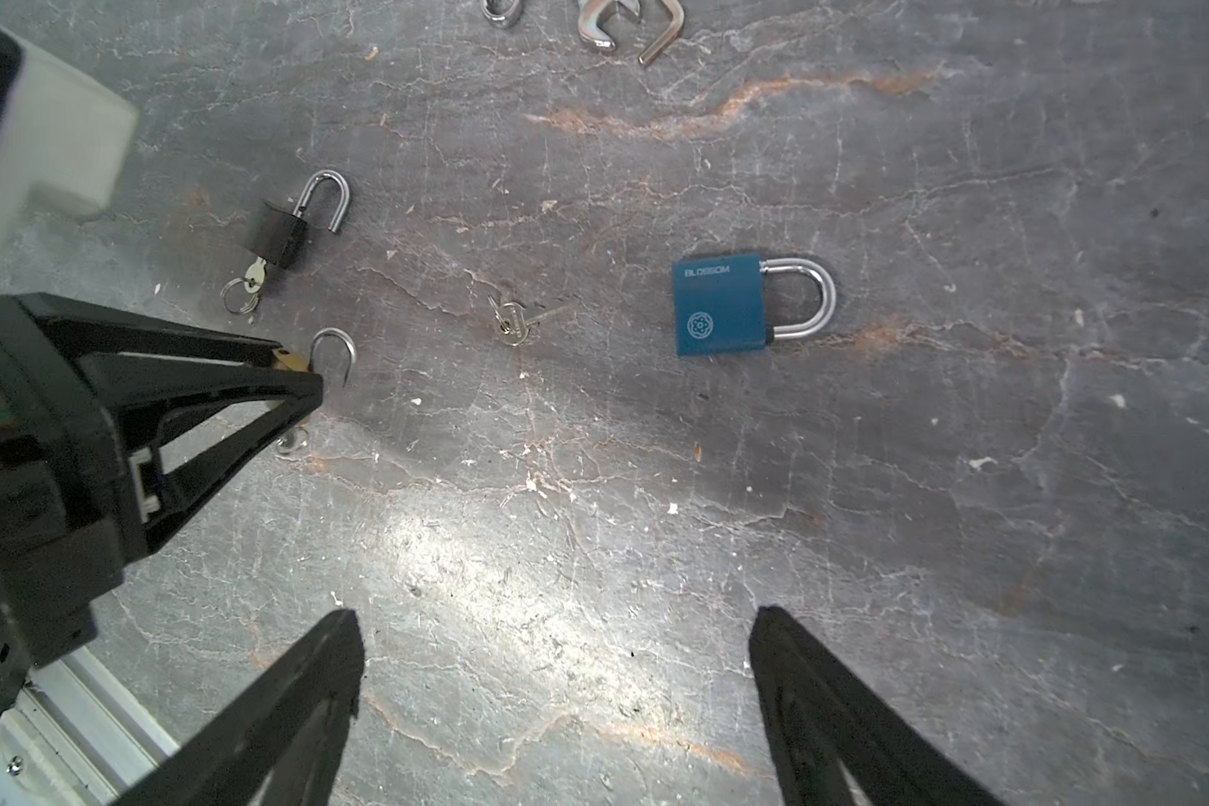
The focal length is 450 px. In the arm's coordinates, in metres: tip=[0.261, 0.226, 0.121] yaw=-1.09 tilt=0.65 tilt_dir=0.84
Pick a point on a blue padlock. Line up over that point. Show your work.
Blue padlock: pixel (719, 305)
Going straight down, the gripper lands at: (617, 541)
Error right in the image ≈ 0.045 m
Error up in the image ≈ 0.091 m
Image right, in the arm's axes = (cos(yaw), sin(yaw)) = (cos(-1.09), sin(-1.09)) = (0.462, -0.887)
Image up, in the arm's axes = (-sin(yaw), cos(yaw)) = (0.887, 0.462)
Move = error right × image right + error up × image up = 0.045 × (0.462, -0.887) + 0.091 × (0.887, 0.462) = (0.102, 0.002) m
Goal = tip + move = (0.261, 0.226) + (0.102, 0.002) = (0.363, 0.228) m
Length of the move = √(0.102² + 0.002²) = 0.102 m
Lined up before moving (within 0.02 m)? 0.102 ≥ 0.02, so no
